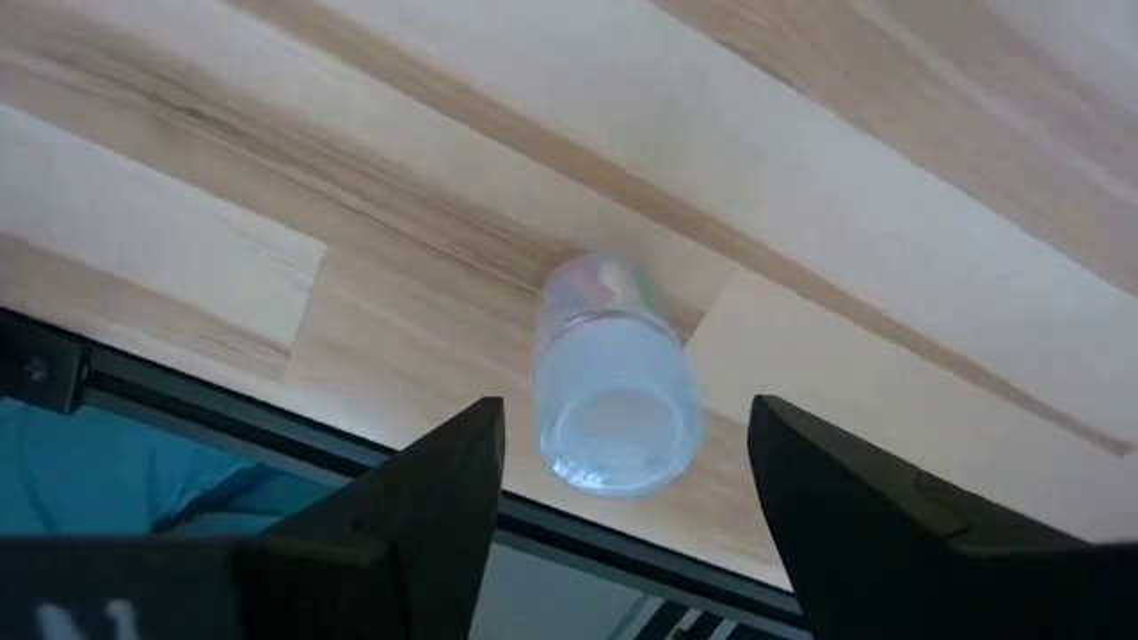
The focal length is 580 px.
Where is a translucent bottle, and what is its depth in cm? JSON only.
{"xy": [616, 400], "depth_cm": 11.3}
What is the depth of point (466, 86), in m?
0.140
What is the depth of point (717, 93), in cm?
14.5
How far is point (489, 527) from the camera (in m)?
0.092
